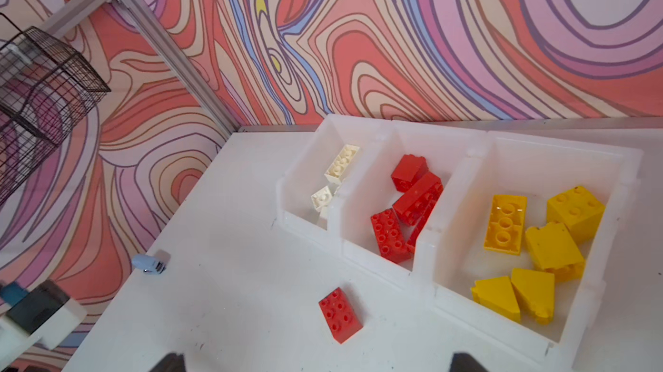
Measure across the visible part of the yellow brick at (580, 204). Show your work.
Actual size ≈ 3.7 cm
Edges: (565, 225), (590, 193)
Size in the image = √((590 − 565)² + (225 − 193)²) = 41 px
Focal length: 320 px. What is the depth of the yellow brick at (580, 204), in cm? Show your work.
Distance from the camera = focal length × actual size / size in the image = 320 × 3.7 / 41 = 28.9 cm
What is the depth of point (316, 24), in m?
0.521
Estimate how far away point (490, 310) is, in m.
0.277
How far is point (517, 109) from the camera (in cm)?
44.9
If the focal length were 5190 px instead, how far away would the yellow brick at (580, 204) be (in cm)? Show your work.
Distance from the camera = focal length × actual size / size in the image = 5190 × 3.7 / 41 = 468.4 cm
